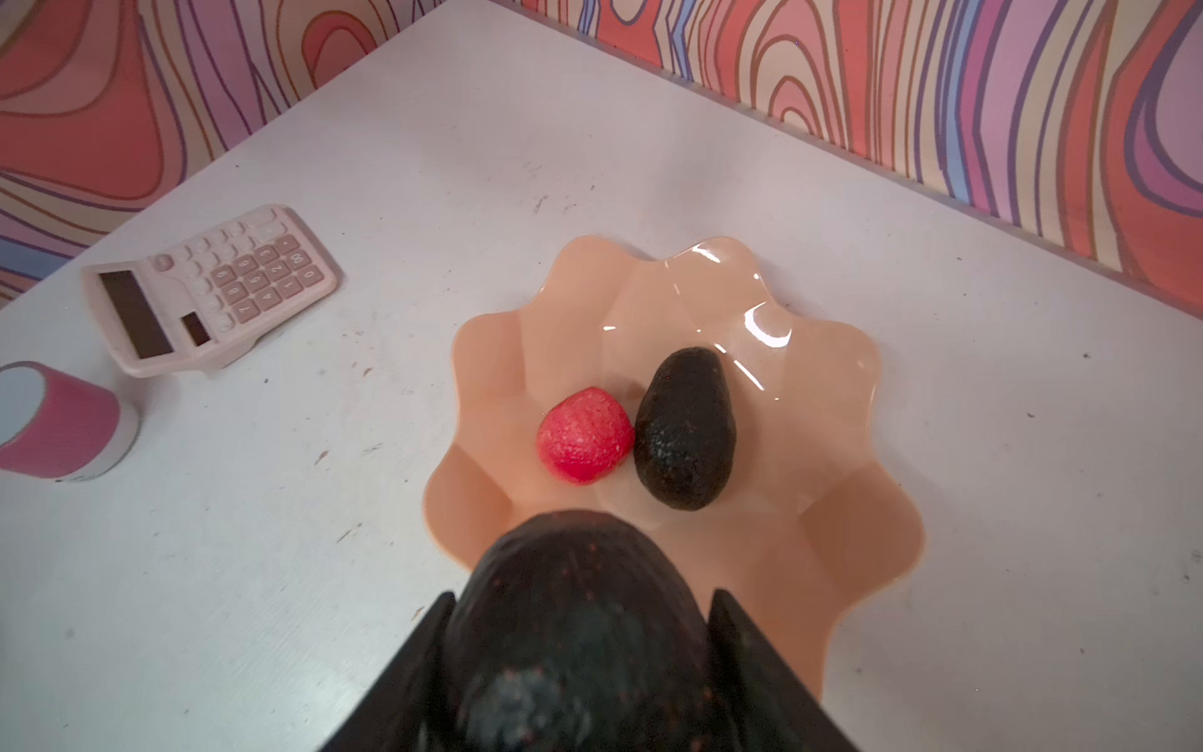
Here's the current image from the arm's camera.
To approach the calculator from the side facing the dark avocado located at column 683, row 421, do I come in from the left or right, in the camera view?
right
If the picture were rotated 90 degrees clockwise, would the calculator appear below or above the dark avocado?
above
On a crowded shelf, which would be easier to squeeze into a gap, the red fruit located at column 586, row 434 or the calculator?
the red fruit
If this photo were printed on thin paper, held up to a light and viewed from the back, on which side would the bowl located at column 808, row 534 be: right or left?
left
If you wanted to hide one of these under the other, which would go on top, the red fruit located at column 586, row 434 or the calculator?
the calculator
